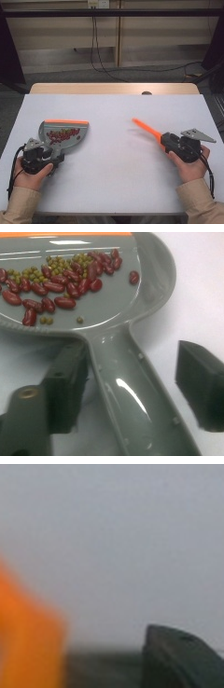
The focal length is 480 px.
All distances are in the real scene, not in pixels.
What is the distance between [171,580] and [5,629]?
7.7 centimetres

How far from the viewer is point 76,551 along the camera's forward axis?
9.30 inches

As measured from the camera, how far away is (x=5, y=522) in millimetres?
257

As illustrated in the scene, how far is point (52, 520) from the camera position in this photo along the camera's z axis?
25.8 centimetres

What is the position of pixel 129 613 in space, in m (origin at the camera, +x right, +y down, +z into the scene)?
(0.007, 0.016, 0.203)

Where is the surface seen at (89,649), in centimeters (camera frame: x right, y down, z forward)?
(-0.9, 2.8, 18.8)

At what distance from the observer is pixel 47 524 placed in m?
0.255

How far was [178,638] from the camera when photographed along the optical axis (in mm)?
98

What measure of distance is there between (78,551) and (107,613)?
4.5 cm

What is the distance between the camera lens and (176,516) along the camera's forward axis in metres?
0.258

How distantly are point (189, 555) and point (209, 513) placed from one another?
3.6 cm

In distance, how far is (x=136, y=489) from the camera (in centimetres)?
27.8

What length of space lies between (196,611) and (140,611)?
0.022 m

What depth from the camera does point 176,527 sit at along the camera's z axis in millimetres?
250

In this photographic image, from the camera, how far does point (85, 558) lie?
9.13 inches

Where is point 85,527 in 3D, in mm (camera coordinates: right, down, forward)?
(-14, -24, 252)

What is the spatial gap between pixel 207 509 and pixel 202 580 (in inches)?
2.21
